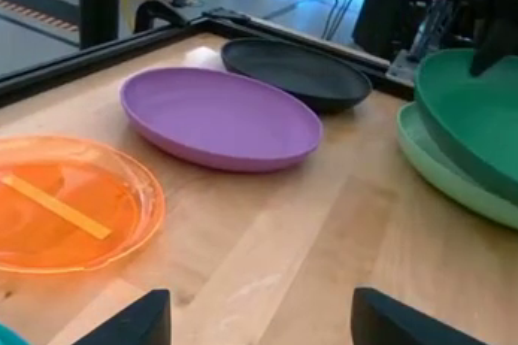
Operator: Advance the TCP 30 centimetres along its approach direction: would it remain short of the purple plate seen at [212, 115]?
A) No B) Yes
Robot: B
Operator: Side of the purple plate with respect to the end effector: left or right?
A) right B) left
Robot: B
